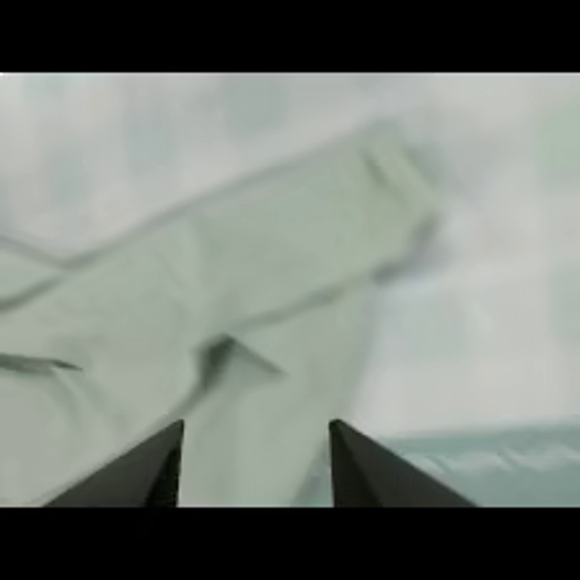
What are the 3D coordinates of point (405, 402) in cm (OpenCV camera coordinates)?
(8.6, 4.5, 33.4)

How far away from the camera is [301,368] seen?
14.25 inches

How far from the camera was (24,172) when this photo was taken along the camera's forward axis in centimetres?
45.2

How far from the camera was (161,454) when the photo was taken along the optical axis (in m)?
0.163

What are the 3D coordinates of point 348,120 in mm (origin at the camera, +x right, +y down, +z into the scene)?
(53, -110, 324)

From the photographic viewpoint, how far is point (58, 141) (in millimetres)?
431

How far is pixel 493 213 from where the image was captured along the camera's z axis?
29.5 cm

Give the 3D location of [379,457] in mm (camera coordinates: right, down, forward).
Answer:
(35, 37, 161)

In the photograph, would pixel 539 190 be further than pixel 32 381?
No

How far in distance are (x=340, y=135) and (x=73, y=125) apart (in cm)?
20.2

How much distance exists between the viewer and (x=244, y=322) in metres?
0.377

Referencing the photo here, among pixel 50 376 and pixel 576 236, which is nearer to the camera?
pixel 576 236

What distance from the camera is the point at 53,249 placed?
17.60 inches

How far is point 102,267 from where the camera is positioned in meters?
0.427

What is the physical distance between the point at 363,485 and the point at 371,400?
0.190 m

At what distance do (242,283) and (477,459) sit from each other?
17.0 cm

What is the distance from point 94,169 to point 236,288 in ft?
0.461

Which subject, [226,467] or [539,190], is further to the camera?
[226,467]

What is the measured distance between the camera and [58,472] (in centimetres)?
46.4

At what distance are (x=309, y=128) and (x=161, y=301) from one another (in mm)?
152

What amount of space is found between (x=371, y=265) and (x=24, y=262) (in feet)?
0.889
